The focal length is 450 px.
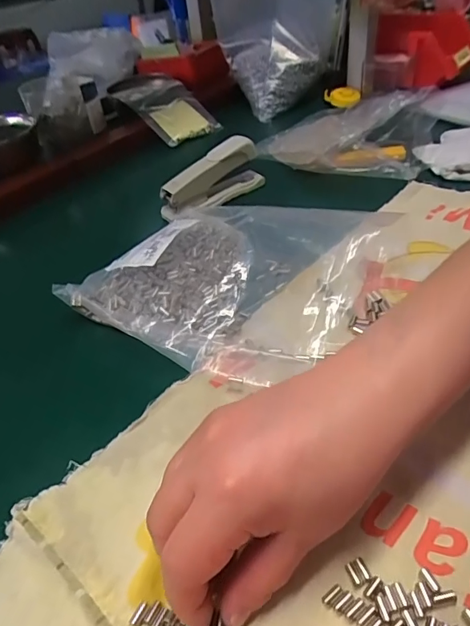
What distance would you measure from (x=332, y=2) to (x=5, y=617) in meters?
0.810

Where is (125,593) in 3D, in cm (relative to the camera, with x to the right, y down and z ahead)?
(-5.3, 13.6, 21.9)

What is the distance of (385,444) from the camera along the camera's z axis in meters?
0.191

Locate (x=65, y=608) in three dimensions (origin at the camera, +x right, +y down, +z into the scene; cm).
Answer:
(-8.1, 14.1, 21.7)

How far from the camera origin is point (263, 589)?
194 mm

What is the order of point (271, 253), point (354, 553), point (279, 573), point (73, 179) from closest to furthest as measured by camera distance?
point (279, 573)
point (354, 553)
point (271, 253)
point (73, 179)

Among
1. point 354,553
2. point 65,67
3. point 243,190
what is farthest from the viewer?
point 65,67

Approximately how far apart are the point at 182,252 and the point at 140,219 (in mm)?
255

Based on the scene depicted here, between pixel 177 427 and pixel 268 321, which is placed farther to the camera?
pixel 268 321

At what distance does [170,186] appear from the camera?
18.41 inches

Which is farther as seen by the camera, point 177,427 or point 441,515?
point 177,427

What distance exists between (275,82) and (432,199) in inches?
13.49

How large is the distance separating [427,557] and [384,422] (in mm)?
79

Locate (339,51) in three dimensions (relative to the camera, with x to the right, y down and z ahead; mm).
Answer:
(162, -405, 698)

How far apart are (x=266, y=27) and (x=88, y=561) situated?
73.9 centimetres

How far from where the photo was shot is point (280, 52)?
2.219 ft

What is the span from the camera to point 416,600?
0.200m

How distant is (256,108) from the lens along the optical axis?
0.684 m

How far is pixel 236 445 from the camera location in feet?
0.585

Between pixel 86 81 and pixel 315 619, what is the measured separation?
0.676 m

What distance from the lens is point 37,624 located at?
213 millimetres

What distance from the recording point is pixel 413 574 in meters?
0.209

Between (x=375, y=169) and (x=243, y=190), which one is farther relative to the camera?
(x=243, y=190)
